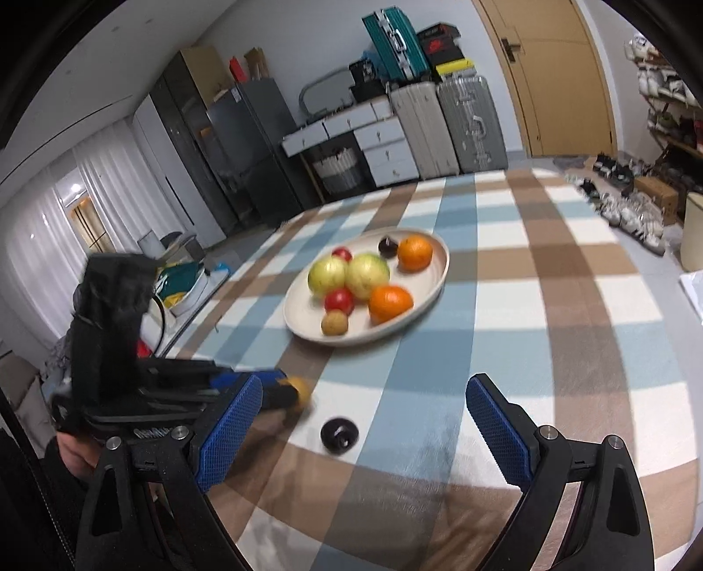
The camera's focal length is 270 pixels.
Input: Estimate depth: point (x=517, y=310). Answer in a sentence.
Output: The depth is 212 millimetres.
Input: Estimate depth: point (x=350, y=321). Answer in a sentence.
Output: The depth is 281 millimetres.
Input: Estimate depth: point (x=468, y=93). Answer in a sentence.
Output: The depth is 1166 millimetres.
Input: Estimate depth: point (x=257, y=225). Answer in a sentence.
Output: The depth is 2681 millimetres.
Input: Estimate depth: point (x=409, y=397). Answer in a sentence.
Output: The depth is 194 millimetres.
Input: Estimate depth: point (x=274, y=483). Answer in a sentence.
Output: The depth is 170 millimetres.
